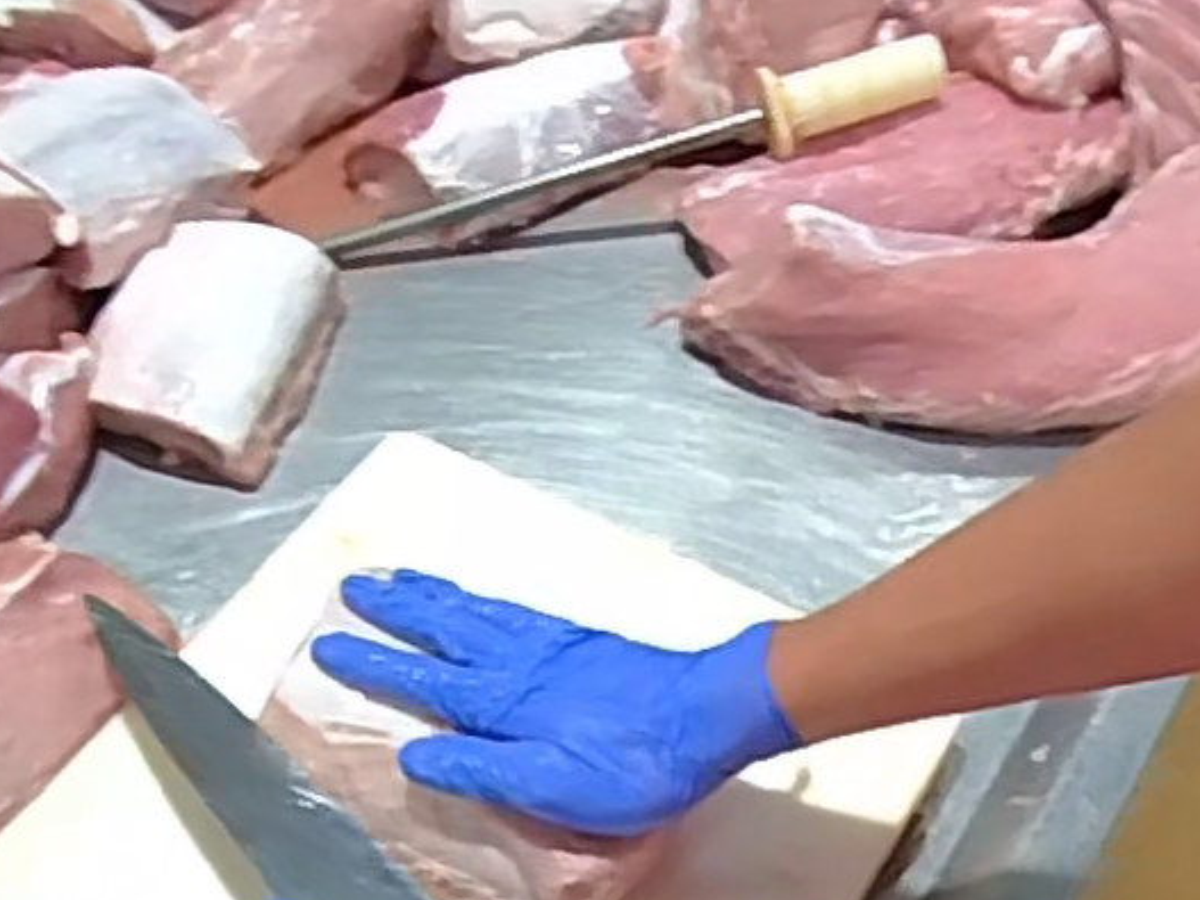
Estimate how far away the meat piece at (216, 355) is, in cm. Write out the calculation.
Edges: (278, 228), (160, 466)
True size ≈ 14.1 cm
Size in pixels = √((278 - 160)² + (466 - 228)²) = 266 px
Focal length ≈ 1510 px
Depth = focal length · true size / size in pixels = 1510 · 14.1 / 266 = 80.0 cm
